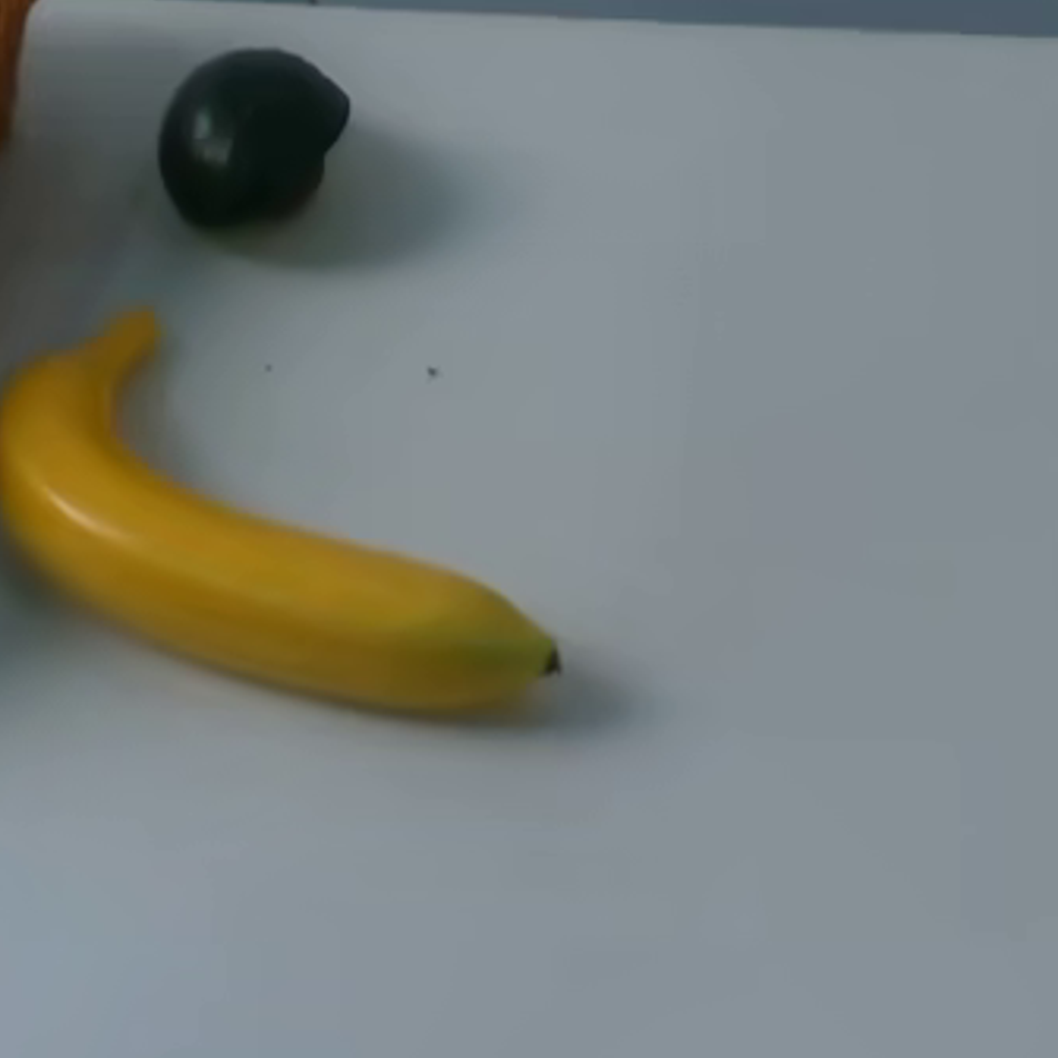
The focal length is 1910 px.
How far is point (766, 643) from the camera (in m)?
0.475
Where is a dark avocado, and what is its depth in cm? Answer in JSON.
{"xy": [250, 136], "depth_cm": 57.5}
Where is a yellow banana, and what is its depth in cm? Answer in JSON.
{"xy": [237, 555], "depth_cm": 45.4}
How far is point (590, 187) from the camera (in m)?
0.597
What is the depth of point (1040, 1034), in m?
0.404
